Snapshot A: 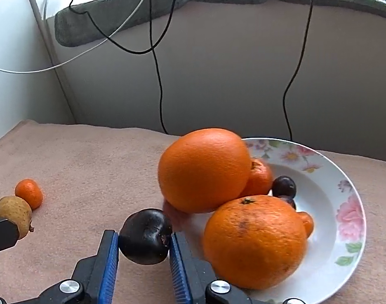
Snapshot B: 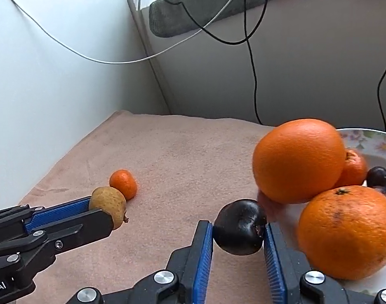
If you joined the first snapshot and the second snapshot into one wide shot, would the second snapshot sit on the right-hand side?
no
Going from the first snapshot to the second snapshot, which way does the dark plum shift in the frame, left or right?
right
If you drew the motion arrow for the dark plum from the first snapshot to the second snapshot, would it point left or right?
right
